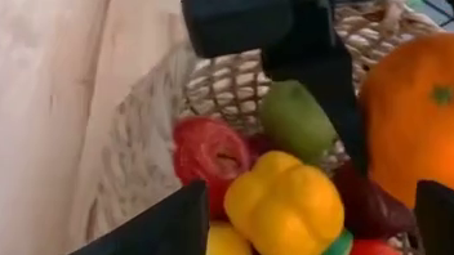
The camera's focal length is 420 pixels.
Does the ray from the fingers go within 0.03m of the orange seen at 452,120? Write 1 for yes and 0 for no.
0
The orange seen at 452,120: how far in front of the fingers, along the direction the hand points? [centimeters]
Something like 5.5cm.
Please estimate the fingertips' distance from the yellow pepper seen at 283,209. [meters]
roughly 0.160m
